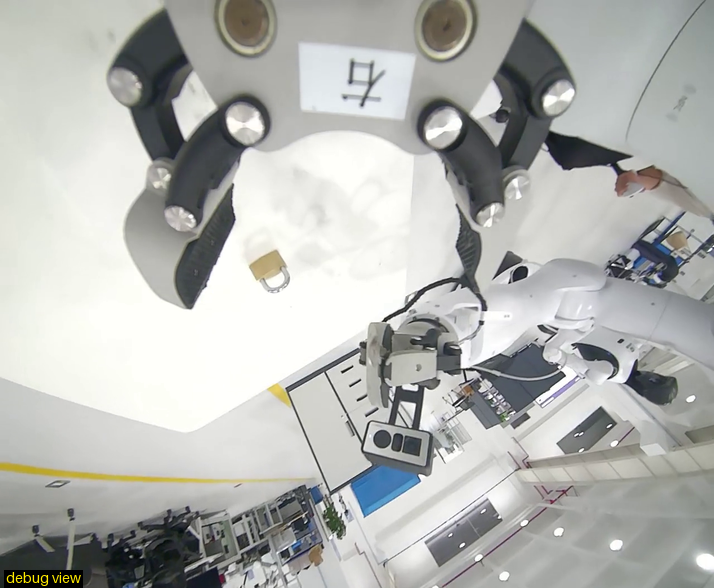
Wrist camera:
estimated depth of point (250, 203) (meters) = 0.30
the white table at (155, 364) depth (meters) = 0.40
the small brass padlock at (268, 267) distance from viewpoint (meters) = 0.36
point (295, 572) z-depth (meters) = 5.41
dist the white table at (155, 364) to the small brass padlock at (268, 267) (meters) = 0.24
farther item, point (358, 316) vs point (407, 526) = point (407, 526)
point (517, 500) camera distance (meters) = 5.84
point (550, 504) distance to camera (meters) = 5.50
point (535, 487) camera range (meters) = 5.90
